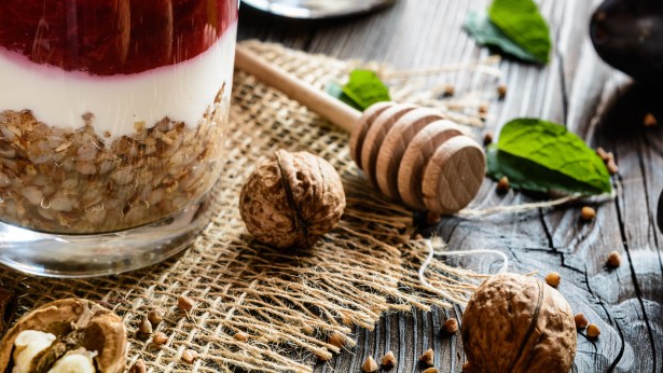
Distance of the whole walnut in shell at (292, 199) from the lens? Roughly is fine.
48 centimeters
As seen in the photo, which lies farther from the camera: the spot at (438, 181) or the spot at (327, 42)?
the spot at (327, 42)
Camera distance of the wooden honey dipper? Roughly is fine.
51 centimeters
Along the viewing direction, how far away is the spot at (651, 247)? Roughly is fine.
51 centimeters
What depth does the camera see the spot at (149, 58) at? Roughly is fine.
44 centimeters
